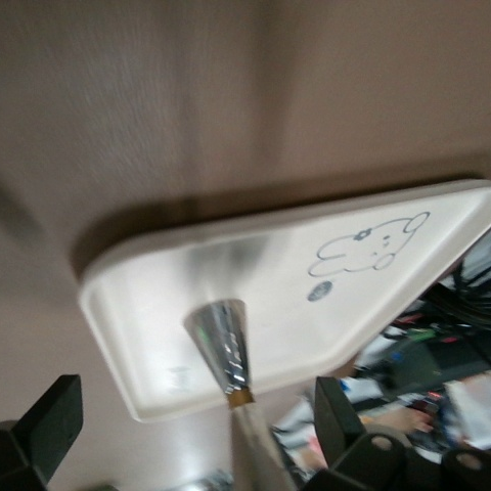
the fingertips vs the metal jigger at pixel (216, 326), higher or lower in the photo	lower
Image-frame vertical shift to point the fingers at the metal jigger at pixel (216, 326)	up
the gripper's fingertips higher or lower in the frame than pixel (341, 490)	higher
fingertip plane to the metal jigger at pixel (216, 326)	0.06 m
